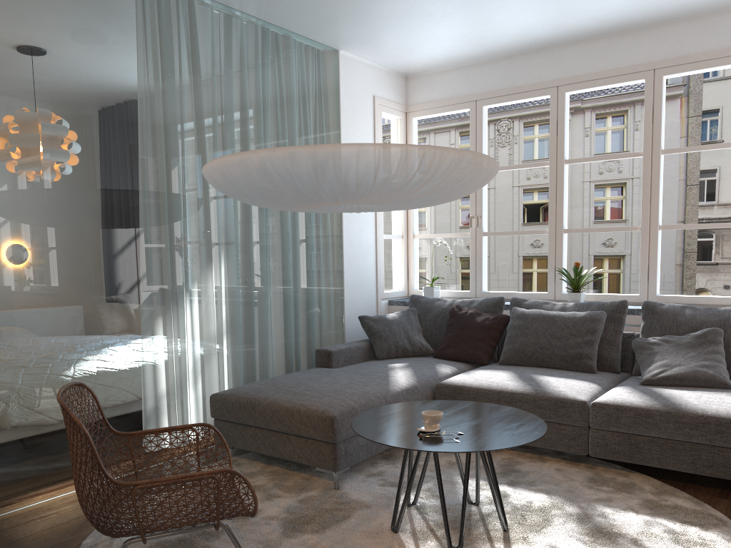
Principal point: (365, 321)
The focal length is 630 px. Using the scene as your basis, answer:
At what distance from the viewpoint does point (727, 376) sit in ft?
11.5

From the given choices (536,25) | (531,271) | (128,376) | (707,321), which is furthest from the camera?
(531,271)

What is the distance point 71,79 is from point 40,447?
6.10ft

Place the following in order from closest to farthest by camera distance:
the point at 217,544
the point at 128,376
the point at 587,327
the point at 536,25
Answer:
the point at 217,544 → the point at 128,376 → the point at 587,327 → the point at 536,25

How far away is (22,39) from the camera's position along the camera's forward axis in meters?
3.00

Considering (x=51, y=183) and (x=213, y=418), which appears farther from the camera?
(x=213, y=418)

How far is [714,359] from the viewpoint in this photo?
11.8 ft

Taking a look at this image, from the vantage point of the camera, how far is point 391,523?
2767 millimetres

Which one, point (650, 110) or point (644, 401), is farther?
point (650, 110)

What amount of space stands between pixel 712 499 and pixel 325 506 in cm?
188

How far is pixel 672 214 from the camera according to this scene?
2116 inches

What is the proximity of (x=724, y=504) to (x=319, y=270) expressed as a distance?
3.02 meters

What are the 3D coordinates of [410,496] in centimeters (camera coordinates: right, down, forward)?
(23, 87, 314)

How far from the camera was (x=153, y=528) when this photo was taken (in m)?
2.28

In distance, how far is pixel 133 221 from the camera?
3.52 m

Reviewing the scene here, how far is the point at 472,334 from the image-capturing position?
14.9ft

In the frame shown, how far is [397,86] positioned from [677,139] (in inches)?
2196

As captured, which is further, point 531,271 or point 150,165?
point 531,271

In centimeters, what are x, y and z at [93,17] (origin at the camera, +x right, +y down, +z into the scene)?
(-141, -158, 327)

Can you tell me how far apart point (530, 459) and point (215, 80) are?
9.82 feet

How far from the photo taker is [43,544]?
2709 millimetres

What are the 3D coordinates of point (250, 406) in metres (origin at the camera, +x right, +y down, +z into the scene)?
(-0.64, 0.48, 3.55)

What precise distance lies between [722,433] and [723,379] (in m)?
0.55
